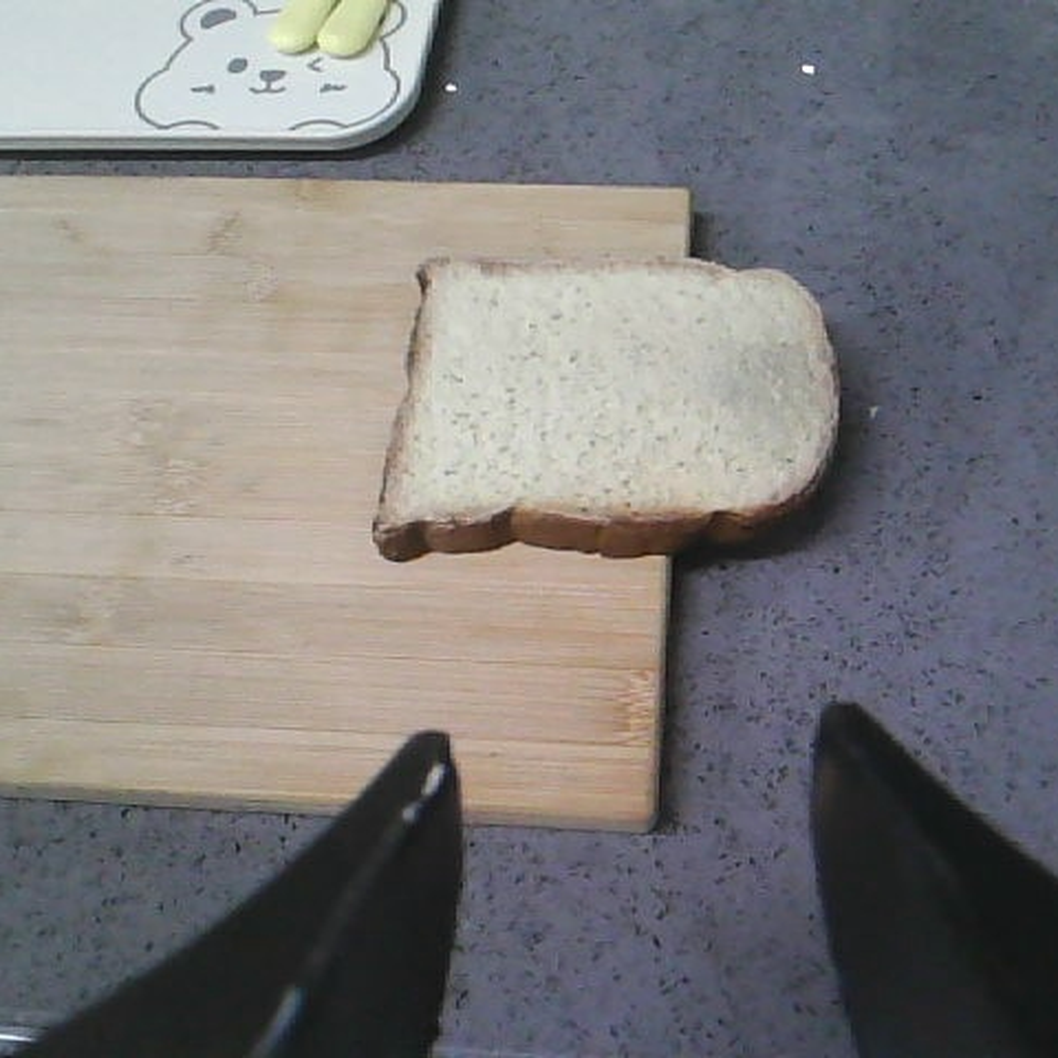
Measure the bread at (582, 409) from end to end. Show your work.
Real span ≈ 13.5 cm
Edges: (400, 409), (836, 409)
Apparent span = 836 − 400 = 436 px
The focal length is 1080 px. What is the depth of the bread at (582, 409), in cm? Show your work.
Depth = focal length × real span ÷ apparent span = 1080 × 13.5 ÷ 436 = 33.4 cm
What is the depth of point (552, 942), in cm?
28.5
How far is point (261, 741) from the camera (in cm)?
30.1
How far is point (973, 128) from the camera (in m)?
0.441
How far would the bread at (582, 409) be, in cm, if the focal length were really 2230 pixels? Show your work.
Depth = focal length × real span ÷ apparent span = 2230 × 13.5 ÷ 436 = 69.0 cm
